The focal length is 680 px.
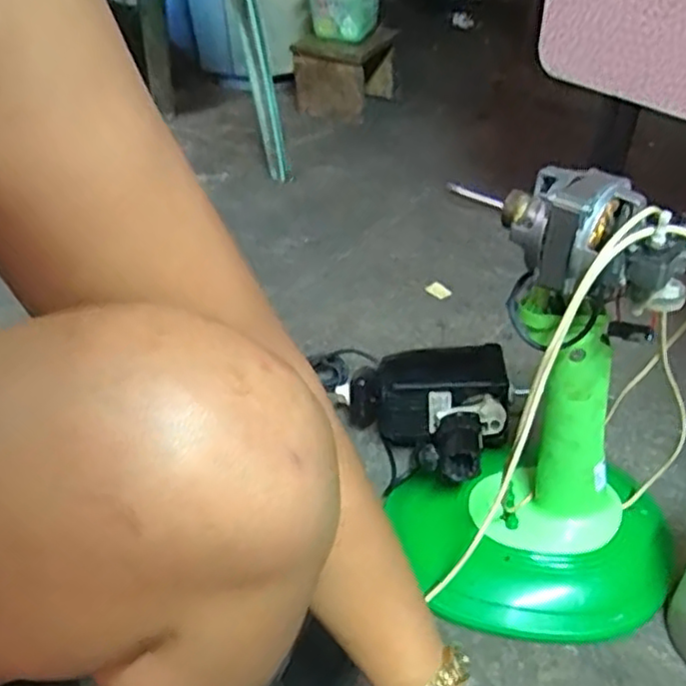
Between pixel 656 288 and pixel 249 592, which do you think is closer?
pixel 249 592

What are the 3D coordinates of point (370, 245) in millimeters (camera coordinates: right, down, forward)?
(59, -172, 1319)

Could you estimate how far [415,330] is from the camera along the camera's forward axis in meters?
1.12

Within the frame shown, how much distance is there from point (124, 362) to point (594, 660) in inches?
23.39

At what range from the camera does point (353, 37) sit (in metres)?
1.75

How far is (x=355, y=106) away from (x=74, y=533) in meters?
1.63

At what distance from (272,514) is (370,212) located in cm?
123.8

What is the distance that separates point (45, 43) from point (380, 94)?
1787 mm

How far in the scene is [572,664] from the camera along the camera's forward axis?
0.62m

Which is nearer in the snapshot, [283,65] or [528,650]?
[528,650]

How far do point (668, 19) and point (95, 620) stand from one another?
2.963ft

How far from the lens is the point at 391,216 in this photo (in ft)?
4.60

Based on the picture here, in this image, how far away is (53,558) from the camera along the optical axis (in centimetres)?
21.4

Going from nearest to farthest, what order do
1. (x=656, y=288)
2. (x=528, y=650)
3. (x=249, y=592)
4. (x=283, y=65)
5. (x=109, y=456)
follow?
(x=109, y=456) → (x=249, y=592) → (x=656, y=288) → (x=528, y=650) → (x=283, y=65)

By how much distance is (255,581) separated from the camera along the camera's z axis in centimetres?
23.7

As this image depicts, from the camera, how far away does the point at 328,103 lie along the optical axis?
1762mm

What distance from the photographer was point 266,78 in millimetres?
1382

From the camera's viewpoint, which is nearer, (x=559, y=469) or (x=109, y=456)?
(x=109, y=456)

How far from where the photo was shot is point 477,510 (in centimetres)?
72.7

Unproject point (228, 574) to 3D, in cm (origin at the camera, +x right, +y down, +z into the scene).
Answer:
(-3.8, 7.9, 22.9)

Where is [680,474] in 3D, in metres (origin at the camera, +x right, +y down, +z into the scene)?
(0.435, 0.169, 0.818)

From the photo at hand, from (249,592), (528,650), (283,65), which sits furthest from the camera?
(283,65)

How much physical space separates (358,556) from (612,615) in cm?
41.6
